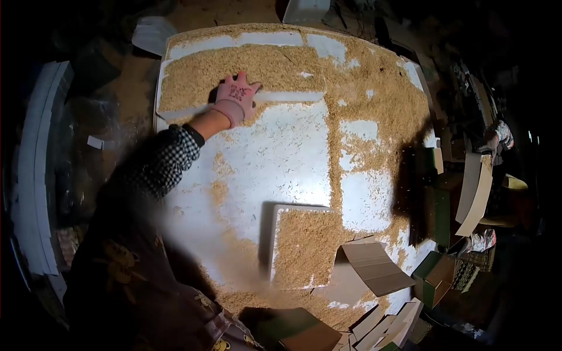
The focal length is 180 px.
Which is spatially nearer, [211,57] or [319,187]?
[211,57]

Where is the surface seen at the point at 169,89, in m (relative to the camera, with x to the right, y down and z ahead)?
(-0.280, -0.226, 0.367)

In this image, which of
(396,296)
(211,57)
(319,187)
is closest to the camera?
(211,57)

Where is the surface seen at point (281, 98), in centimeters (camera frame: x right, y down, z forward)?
(1.3, -22.6, 49.0)

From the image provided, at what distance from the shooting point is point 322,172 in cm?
52.2

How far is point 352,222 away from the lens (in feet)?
1.77

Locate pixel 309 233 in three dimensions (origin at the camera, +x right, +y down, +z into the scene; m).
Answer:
(0.081, 0.148, 0.437)

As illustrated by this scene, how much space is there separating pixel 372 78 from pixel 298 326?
2.838ft

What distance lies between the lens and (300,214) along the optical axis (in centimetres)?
43.4

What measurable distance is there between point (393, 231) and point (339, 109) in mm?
501

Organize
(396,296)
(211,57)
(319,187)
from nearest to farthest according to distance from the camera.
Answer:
(211,57)
(319,187)
(396,296)

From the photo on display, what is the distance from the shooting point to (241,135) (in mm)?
482

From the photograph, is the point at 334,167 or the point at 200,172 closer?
the point at 200,172

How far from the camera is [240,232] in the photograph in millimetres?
482

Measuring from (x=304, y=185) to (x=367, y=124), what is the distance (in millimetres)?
320

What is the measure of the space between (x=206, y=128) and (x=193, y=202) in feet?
0.79

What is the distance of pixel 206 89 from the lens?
39.1 cm

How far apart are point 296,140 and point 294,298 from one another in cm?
49.3

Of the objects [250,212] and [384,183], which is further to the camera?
[384,183]

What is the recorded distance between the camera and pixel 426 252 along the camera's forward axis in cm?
62.2

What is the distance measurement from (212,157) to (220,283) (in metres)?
0.39

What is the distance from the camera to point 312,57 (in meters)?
0.45

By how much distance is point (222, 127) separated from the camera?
1.075ft
